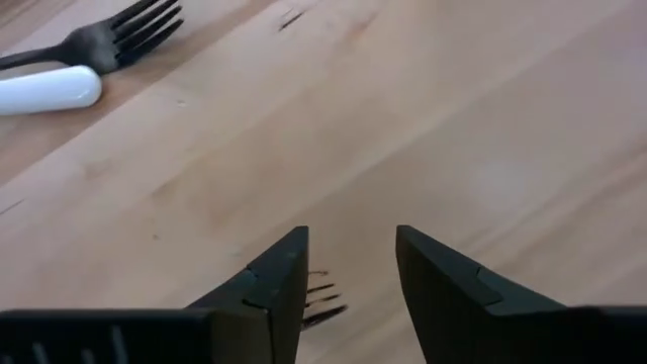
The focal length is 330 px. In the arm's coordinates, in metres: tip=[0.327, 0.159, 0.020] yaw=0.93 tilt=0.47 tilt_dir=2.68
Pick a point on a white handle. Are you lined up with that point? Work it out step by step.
White handle: at (45, 89)
Going straight down, the gripper lands at: (356, 237)
Error right in the picture ≈ -0.138 m
Error up in the picture ≈ 0.067 m
Picture right, in the arm's axes = (cos(yaw), sin(yaw)) = (cos(0.93), sin(0.93)) = (0.598, 0.802)
Picture up, in the arm's axes = (-sin(yaw), cos(yaw)) = (-0.802, 0.598)
Move = error right × picture right + error up × picture up = -0.138 × (0.598, 0.802) + 0.067 × (-0.802, 0.598) = (-0.136, -0.071) m
New position = tip + move = (0.327, 0.159) + (-0.136, -0.071) = (0.191, 0.088) m
Distance to move = √((-0.136)² + (-0.071)²) = 0.153 m
Lined up (within 0.02 m)? 0.153 ≥ 0.02, so no
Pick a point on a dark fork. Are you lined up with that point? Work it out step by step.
Dark fork: at (111, 36)
Going straight down, the gripper lands at: (356, 237)
Error right in the picture ≈ -0.113 m
Error up in the picture ≈ 0.093 m
Picture right, in the arm's axes = (cos(yaw), sin(yaw)) = (cos(0.93), sin(0.93)) = (0.598, 0.802)
Picture up, in the arm's axes = (-sin(yaw), cos(yaw)) = (-0.802, 0.598)
Move = error right × picture right + error up × picture up = -0.113 × (0.598, 0.802) + 0.093 × (-0.802, 0.598) = (-0.142, -0.035) m
New position = tip + move = (0.327, 0.159) + (-0.142, -0.035) = (0.185, 0.124) m
Distance to move = √((-0.142)² + (-0.035)²) = 0.146 m
Lined up (within 0.02 m)? 0.146 ≥ 0.02, so no
